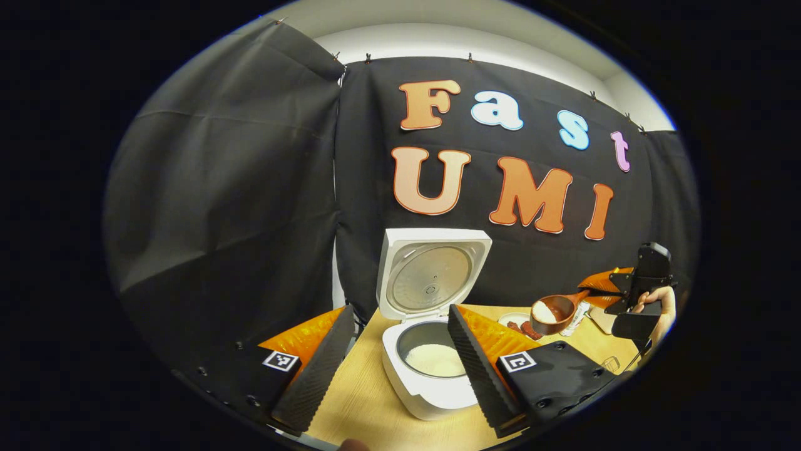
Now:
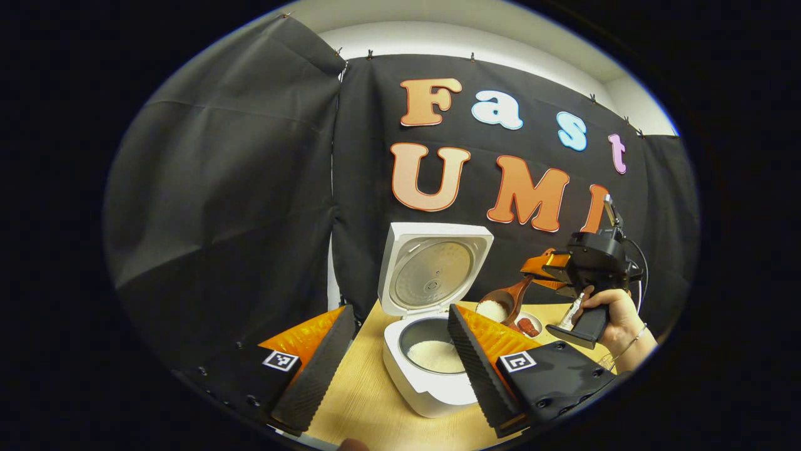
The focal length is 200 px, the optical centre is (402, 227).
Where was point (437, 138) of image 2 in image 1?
[438, 141]
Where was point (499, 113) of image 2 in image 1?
[499, 113]
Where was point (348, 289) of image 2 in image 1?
[352, 292]
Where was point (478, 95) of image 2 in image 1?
[477, 96]
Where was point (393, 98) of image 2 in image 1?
[393, 101]
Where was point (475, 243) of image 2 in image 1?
[472, 248]
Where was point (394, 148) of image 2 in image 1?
[395, 152]
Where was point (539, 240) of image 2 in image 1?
[543, 242]
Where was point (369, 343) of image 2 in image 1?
[370, 346]
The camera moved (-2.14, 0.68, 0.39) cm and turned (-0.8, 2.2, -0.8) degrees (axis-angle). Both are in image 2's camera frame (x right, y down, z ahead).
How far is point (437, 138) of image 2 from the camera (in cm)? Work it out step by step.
Same point in image 1: (438, 141)
Lens distortion: too large to triangulate
Estimated depth: about 71.6 cm
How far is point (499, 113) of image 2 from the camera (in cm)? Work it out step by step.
Same point in image 1: (499, 113)
Lens distortion: too large to triangulate
Estimated depth: about 63.2 cm
